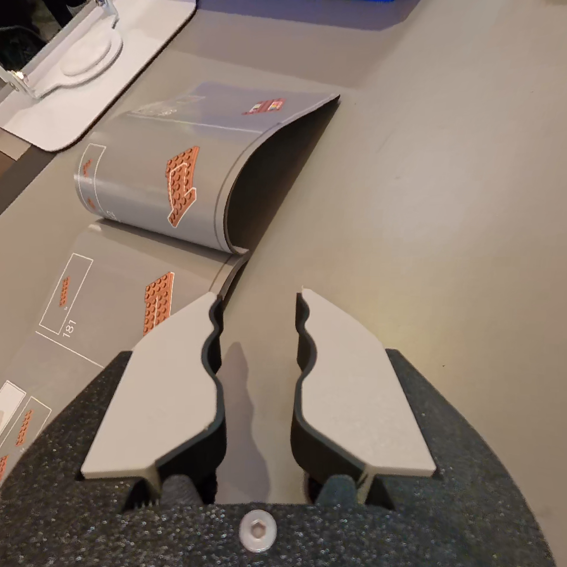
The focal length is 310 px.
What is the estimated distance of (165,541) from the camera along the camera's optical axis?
43 millimetres

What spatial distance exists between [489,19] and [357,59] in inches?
3.39

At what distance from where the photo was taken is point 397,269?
0.174 m

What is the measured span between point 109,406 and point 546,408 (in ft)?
0.537

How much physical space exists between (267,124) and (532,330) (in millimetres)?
170

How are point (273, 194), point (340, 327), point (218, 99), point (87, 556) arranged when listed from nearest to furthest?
point (87, 556) < point (340, 327) < point (273, 194) < point (218, 99)

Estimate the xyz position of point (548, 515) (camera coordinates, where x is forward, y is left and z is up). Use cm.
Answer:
(11.5, -9.9, -8.7)

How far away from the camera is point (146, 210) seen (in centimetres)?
18.8

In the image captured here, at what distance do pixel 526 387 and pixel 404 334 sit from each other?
0.052m

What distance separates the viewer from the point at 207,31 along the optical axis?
329 mm

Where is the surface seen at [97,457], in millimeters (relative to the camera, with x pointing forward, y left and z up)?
(58, 39, -36)

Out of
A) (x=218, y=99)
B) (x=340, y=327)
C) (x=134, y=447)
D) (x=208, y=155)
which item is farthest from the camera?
(x=218, y=99)

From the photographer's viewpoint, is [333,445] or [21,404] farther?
[21,404]

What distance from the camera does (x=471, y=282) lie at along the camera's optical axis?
16.3 centimetres

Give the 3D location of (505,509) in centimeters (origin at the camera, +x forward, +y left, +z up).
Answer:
(5.5, -4.0, -4.1)

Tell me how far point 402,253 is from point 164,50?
32.4cm

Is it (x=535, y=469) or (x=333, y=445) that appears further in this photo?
(x=535, y=469)

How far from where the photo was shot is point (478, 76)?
223 mm

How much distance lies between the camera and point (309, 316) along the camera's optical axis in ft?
0.357

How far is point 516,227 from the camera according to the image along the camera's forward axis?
0.171m

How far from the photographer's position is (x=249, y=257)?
0.197 meters

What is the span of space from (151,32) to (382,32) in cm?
23.8

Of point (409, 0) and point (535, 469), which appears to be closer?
point (535, 469)
